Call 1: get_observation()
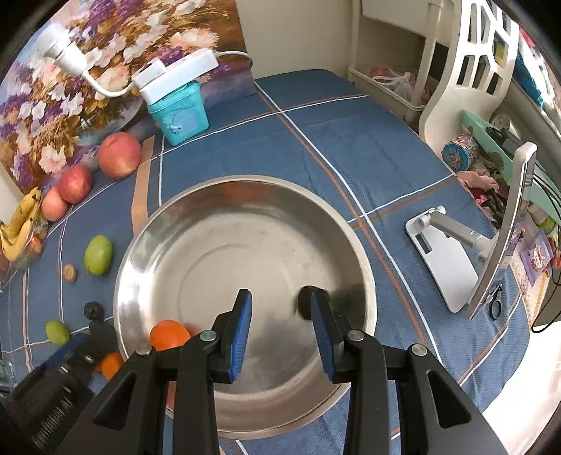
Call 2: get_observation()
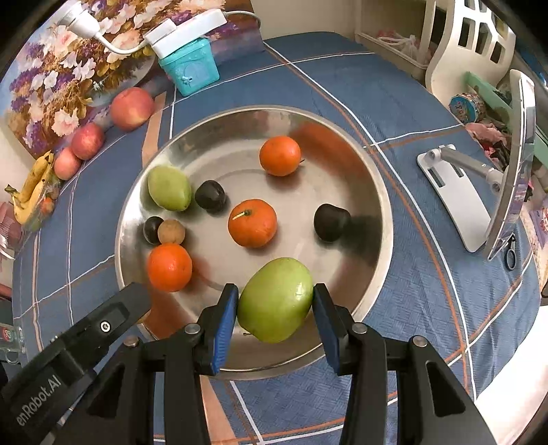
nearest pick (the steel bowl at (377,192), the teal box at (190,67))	steel bowl
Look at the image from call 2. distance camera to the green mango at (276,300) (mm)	100
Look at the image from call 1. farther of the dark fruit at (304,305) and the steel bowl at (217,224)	steel bowl
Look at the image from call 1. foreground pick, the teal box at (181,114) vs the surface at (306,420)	surface at (306,420)
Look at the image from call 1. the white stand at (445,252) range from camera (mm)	177
